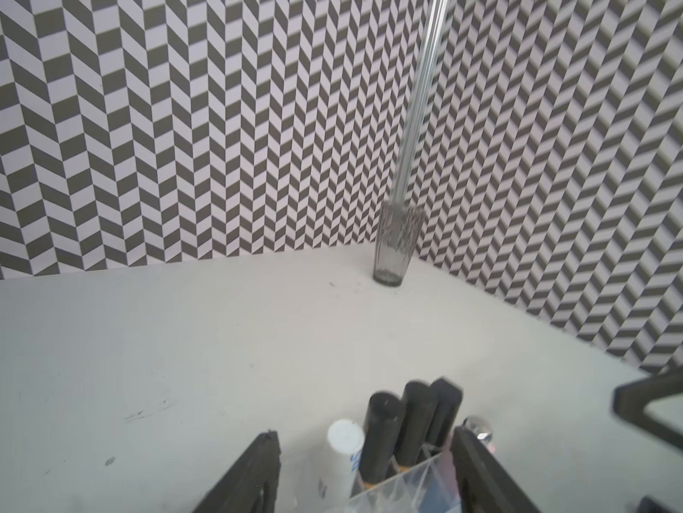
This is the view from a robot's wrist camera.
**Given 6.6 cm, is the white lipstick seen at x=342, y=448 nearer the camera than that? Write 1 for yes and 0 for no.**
0

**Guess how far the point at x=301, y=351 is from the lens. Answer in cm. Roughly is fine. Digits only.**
33

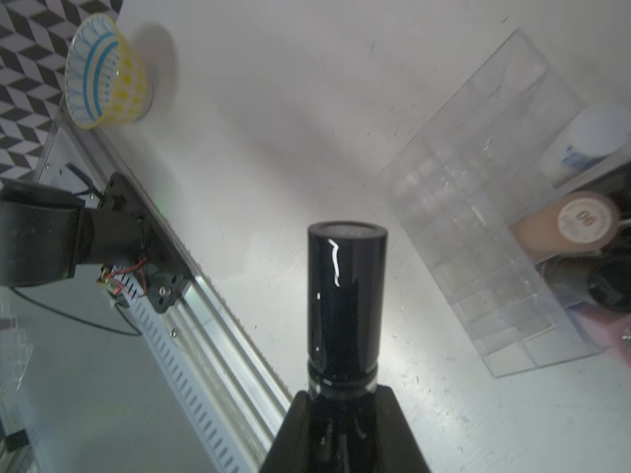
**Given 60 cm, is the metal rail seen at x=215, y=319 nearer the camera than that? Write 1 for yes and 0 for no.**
1

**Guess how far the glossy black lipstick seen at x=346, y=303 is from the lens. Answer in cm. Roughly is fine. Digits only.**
7

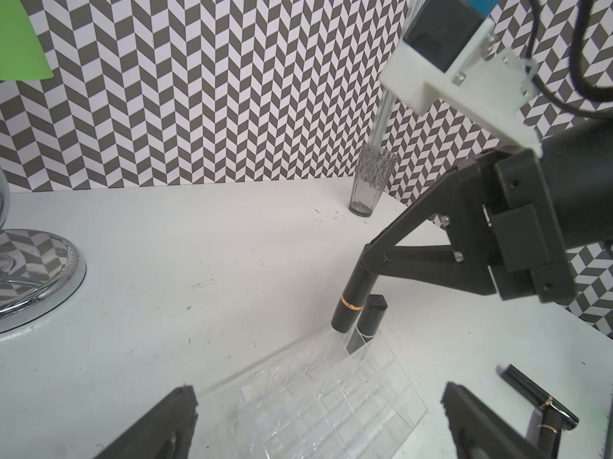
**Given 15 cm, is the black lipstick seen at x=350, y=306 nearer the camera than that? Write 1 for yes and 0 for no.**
0

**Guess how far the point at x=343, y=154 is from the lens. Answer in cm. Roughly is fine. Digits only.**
81

